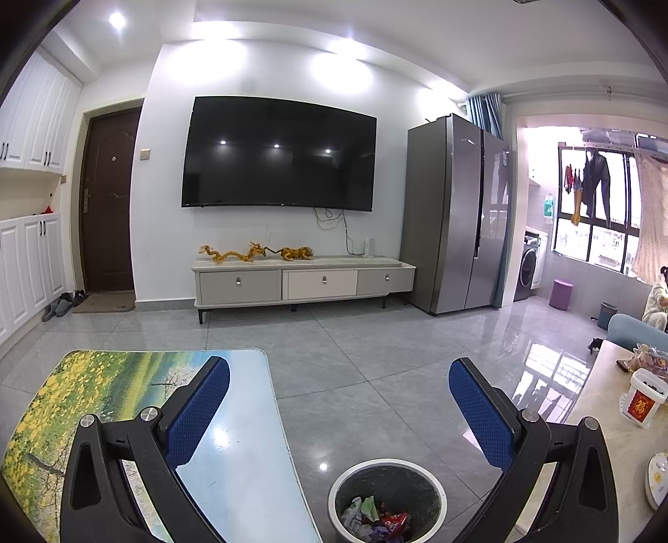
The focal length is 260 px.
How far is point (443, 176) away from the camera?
186.2 cm

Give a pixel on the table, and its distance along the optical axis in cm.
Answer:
(234, 459), 27.9 cm

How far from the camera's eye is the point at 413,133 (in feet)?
6.921

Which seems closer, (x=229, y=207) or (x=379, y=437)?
(x=379, y=437)

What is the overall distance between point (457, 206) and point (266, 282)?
159.7 cm

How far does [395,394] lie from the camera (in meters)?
1.113

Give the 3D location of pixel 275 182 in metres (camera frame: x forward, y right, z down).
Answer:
(1.817, -0.485, -0.780)

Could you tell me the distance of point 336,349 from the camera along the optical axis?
4.946ft

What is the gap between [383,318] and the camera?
2.011 meters

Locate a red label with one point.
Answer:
[641,398]

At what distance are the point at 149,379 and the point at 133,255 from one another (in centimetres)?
178.0

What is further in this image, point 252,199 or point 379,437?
point 252,199

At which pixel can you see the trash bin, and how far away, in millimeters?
(385, 499), 482 millimeters

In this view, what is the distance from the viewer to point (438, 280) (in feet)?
6.687

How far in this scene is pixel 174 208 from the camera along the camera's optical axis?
1.621 m

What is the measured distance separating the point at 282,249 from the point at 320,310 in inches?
23.18

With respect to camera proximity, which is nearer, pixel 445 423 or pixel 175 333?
pixel 445 423

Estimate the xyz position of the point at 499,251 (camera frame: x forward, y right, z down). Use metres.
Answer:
(2.233, 1.621, -0.334)

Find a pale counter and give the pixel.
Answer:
[614,422]

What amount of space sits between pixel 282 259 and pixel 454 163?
1574 millimetres

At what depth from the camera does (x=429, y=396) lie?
1.097 m
